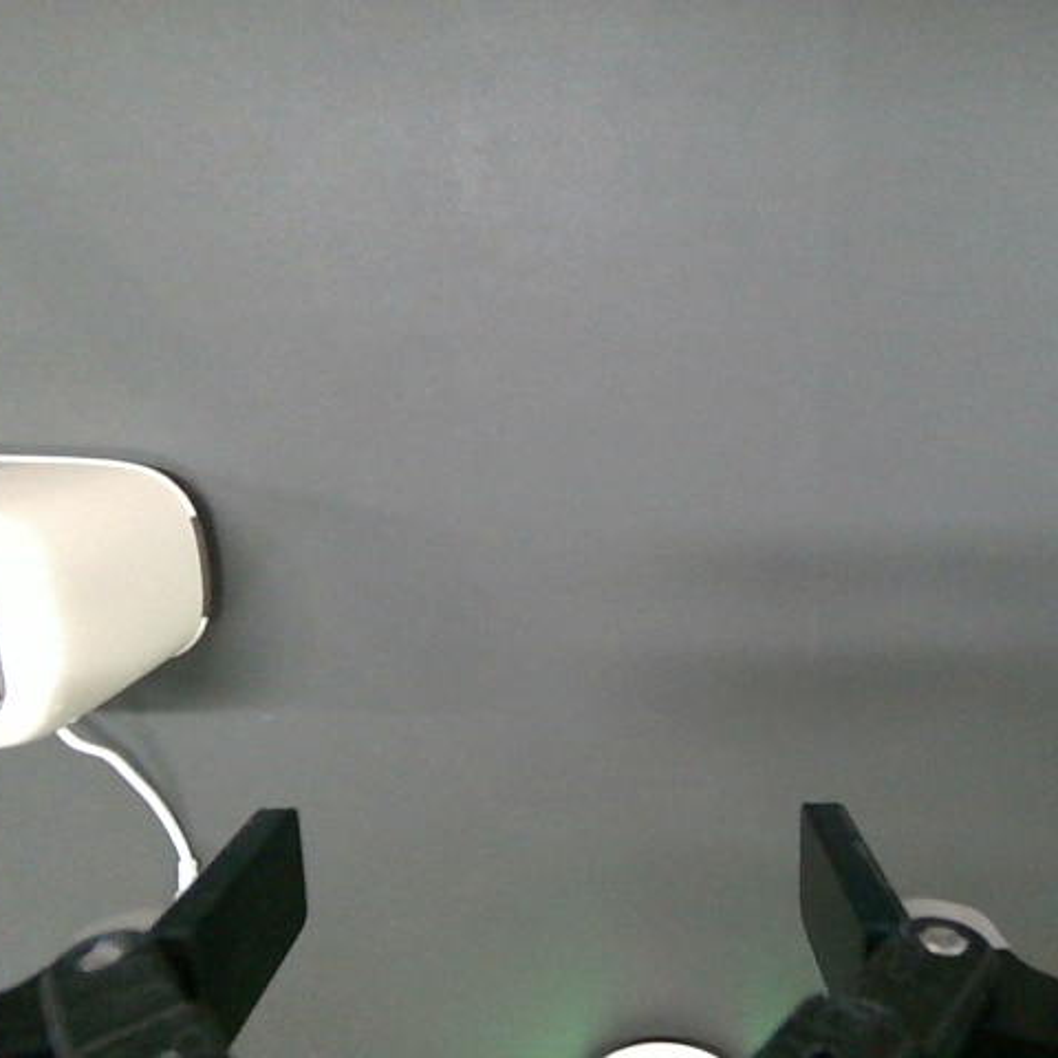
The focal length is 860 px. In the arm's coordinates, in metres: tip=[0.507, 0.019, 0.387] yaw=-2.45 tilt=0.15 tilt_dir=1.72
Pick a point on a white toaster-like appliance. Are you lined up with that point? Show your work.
White toaster-like appliance: pixel (54, 596)
Where the gripper would land: (641, 501)
Gap right in the picture ≈ -0.280 m
Gap up in the picture ≈ -0.015 m
Picture right, in the arm's axes = (cos(yaw), sin(yaw)) = (cos(-2.45), sin(-2.45)) = (-0.770, -0.638)
Picture up, in the arm's axes = (-sin(yaw), cos(yaw)) = (0.638, -0.770)
Move = gap right × picture right + gap up × picture up = -0.280 × (-0.770, -0.638) + (-0.015) × (0.638, -0.770) = (0.206, 0.190) m
New position = tip + move = (0.507, 0.019) + (0.206, 0.190) = (0.713, 0.209) m
Distance to move = √(0.206² + 0.190²) = 0.280 m
Lined up (within 0.02 m)? 0.280 ≥ 0.02, so no
